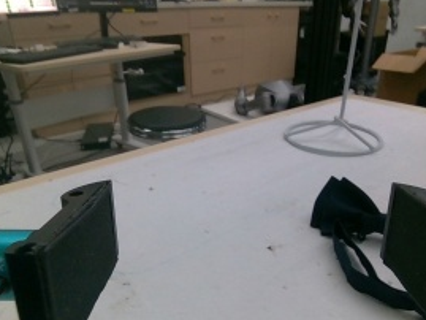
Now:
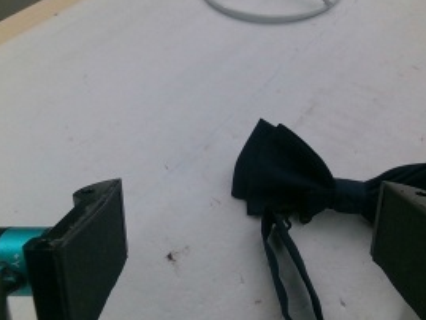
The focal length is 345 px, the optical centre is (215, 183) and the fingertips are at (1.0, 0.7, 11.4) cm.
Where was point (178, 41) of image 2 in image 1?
[271, 158]
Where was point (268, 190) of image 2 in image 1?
[336, 216]
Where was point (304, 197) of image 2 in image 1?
[361, 219]
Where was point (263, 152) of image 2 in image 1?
[333, 194]
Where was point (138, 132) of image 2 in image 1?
[247, 193]
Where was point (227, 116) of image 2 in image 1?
[305, 192]
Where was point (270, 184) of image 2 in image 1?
[337, 213]
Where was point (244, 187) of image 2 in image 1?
[319, 217]
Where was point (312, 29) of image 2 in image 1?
[361, 160]
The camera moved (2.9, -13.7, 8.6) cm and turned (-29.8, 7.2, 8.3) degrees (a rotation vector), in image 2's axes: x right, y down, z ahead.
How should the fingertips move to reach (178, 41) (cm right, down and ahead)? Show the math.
In image 1: (271, 158)
Lens distortion: small
With the camera's turn undone = (271, 158) rotated by (29.8, -7.2, -8.3) degrees = (213, -54)
Parallax in y = -54 - 41 = -95 px
Pixels from centre = -54 - 183 = -237 px
Depth = (focal length * move down - pixels from centre * move ahead) / parallax = (345 * (-13.7) - (-237) * 8.6) / (-95) = (-4726.5 - (-2038.2)) / (-95) = -2688.3 / (-95) = 28.3 cm
Right of the camera = (x - centre x) * depth / focal length = (178 - 215) * 28.3 / 345 = -3.0 cm
Down from the camera = (y - centre y) * depth / focal length = (41 - 183) * 28.3 / 345 = -11.6 cm
Offset = (right, down, depth) - fingertips = (-3.0, -11.6, 28.3) - (1.0, 0.7, 11.4) = (-4.0, -12.3, 16.9) cm
Would the fingertips close on that exact spot? no
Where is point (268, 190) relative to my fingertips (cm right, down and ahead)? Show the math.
In image 1: (336, 216)
Lens distortion: small
With the camera's turn undone = (336, 216) rotated by (29.8, -7.2, -8.3) degrees = (288, 13)
Parallax in y = 13 - 190 = -177 px
Pixels from centre = 13 - 183 = -170 px
Depth = (focal length * move down - pixels from centre * move ahead) / parallax = (345 * (-13.7) - (-170) * 8.6) / (-177) = (-4726.5 - (-1462)) / (-177) = -3264.5 / (-177) = 18.4 cm
Right of the camera = (x - centre x) * depth / focal length = (268 - 215) * 18.4 / 345 = 2.8 cm
Down from the camera = (y - centre y) * depth / focal length = (190 - 183) * 18.4 / 345 = 0.4 cm
Offset = (right, down, depth) - fingertips = (2.8, 0.4, 18.4) - (1.0, 0.7, 11.4) = (1.8, -0.3, 7.0) cm
Would the fingertips close on that exact spot? no
